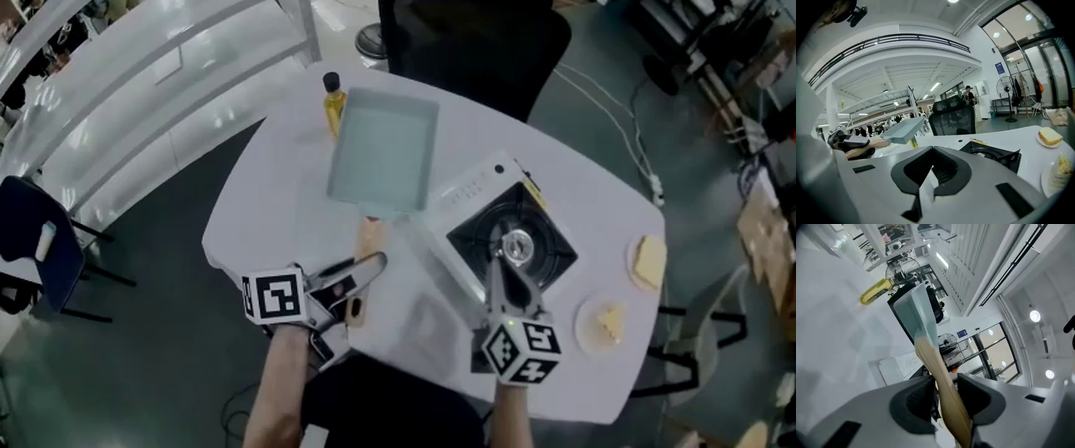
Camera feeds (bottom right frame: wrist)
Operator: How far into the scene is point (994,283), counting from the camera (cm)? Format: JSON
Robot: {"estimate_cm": 145.5}
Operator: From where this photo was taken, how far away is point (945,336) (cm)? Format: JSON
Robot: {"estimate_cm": 354.9}
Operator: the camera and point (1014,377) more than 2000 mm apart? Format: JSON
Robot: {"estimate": true}
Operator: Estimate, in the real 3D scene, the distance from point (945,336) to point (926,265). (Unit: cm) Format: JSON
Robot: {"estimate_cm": 525.2}
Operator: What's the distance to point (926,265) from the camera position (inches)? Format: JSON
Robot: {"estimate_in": 180.8}
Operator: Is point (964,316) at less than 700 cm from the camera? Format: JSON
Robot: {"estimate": true}
